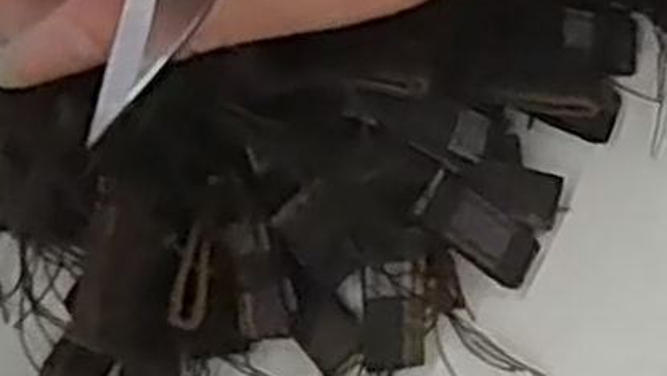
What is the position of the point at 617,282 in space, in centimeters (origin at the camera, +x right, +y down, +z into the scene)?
(4.8, 1.6, 19.9)

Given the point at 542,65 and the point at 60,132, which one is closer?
the point at 60,132

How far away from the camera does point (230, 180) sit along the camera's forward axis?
0.605ft

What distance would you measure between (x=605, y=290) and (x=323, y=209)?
5.0cm

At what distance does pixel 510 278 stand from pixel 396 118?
35 millimetres

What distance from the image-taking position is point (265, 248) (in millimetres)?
188

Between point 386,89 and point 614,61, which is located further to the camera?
point 614,61

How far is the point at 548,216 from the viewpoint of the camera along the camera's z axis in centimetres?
19.9

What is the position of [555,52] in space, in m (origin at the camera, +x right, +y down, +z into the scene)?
(0.038, -0.023, 0.202)

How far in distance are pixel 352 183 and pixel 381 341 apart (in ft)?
0.091

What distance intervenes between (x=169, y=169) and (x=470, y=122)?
0.047 metres

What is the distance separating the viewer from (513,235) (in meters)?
0.193

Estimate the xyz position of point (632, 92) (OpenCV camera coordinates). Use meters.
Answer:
(0.053, -0.017, 0.206)

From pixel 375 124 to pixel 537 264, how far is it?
1.53 inches

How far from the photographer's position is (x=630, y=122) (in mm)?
205

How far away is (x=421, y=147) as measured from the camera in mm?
184

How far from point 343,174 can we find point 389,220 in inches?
0.43

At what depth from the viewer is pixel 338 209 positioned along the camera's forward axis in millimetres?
188

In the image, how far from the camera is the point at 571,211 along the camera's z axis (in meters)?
0.202
